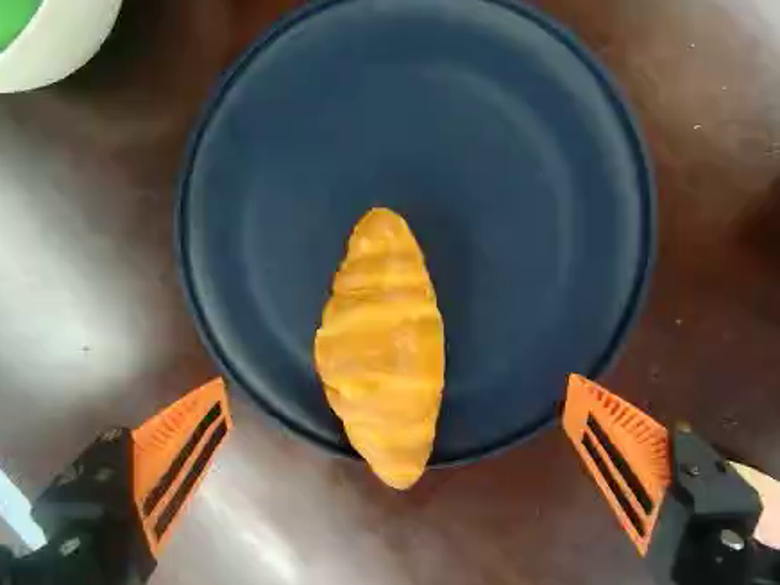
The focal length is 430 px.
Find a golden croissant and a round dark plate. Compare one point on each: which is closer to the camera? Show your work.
Golden croissant: pixel (381, 331), depth ≈ 20.2 cm
Round dark plate: pixel (433, 99), depth ≈ 22.9 cm
Compare the depths: 20.2 < 22.9
Answer: golden croissant
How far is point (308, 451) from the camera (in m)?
0.27
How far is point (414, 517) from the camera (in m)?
0.26
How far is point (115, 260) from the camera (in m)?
0.27
